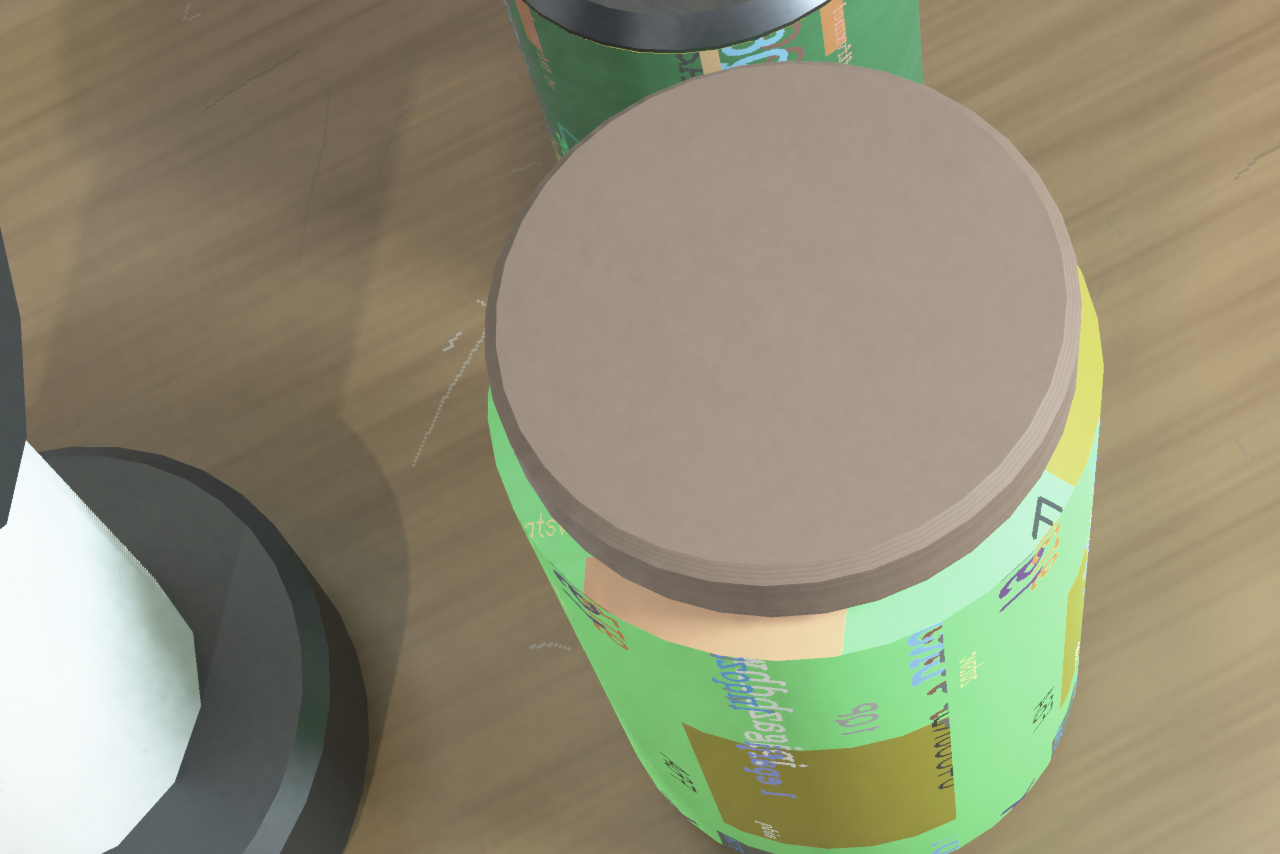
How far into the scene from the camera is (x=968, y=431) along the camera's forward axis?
275mm

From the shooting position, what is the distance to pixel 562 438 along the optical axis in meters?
0.283

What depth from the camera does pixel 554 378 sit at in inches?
11.31

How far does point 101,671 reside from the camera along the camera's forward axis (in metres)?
0.350

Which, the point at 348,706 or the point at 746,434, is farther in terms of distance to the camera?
the point at 348,706

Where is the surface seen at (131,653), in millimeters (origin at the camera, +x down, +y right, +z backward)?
(38, -85, -359)

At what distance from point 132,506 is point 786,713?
0.521ft

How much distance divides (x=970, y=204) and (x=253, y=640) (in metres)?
0.170

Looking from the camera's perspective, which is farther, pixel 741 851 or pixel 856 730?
pixel 741 851

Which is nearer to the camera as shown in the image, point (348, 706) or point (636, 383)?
point (636, 383)

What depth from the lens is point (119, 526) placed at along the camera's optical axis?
0.408m

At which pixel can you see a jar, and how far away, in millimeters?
(807, 450), 277 millimeters

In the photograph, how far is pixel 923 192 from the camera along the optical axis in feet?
0.956

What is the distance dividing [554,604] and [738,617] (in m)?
0.144

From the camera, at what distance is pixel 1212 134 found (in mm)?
450

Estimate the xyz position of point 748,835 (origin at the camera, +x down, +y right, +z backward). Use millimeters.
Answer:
(71, 19, -375)

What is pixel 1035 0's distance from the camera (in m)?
0.472

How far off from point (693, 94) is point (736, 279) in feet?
0.102
